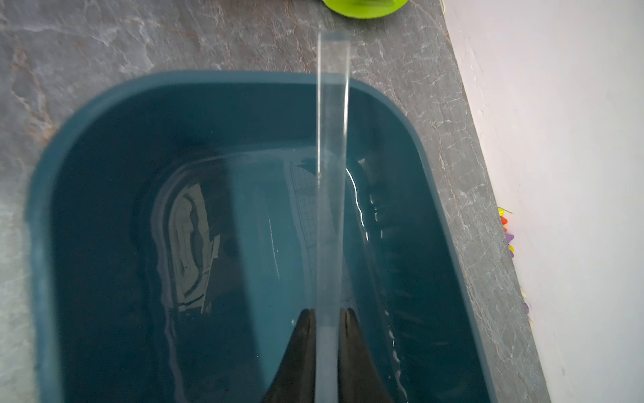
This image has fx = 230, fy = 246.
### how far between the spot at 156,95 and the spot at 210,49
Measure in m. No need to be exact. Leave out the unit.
0.11

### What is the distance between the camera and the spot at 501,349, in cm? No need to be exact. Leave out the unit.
22

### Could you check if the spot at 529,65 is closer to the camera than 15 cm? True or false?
False.

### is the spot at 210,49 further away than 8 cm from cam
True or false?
True.

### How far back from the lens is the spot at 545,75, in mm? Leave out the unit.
217

